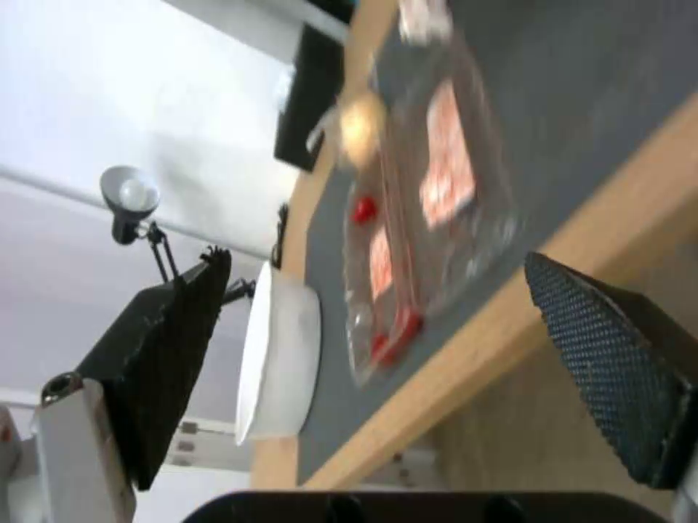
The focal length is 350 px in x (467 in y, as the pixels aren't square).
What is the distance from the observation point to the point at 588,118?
0.672 ft

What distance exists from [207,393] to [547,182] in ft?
4.001

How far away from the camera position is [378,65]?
1.847ft

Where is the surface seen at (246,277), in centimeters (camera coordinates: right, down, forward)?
(-36.3, 5.1, 123.0)

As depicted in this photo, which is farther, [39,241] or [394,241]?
[39,241]

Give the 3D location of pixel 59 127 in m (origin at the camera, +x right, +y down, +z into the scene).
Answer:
(-0.763, -0.256, 0.917)

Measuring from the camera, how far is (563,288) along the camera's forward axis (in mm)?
99

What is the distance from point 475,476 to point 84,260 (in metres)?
1.413

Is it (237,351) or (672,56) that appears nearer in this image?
(672,56)

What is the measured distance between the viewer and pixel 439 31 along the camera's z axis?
0.374 metres

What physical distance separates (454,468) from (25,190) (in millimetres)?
1561

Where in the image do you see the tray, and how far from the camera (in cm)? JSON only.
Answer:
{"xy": [428, 211], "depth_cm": 33.7}

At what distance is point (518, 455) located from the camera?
3.445ft

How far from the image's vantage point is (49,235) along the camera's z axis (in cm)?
110.2

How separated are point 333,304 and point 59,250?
3.521ft

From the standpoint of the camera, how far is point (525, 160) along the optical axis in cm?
24.4

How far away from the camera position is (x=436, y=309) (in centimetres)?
31.0

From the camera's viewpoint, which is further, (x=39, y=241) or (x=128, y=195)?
(x=39, y=241)
